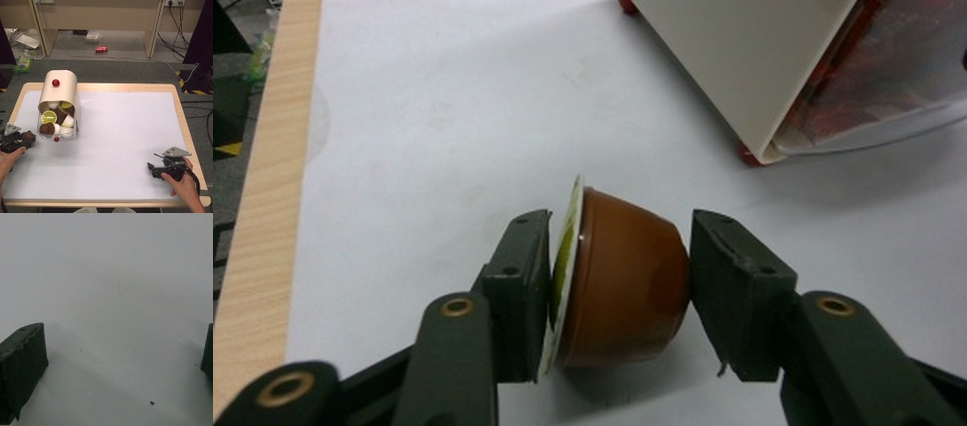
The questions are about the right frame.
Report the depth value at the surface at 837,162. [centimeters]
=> 16.6
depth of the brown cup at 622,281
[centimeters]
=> 8.3
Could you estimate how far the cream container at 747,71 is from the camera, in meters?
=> 0.129
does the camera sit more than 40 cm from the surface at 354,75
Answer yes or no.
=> No
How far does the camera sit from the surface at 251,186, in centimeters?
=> 17.3
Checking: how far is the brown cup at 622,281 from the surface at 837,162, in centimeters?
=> 13.5
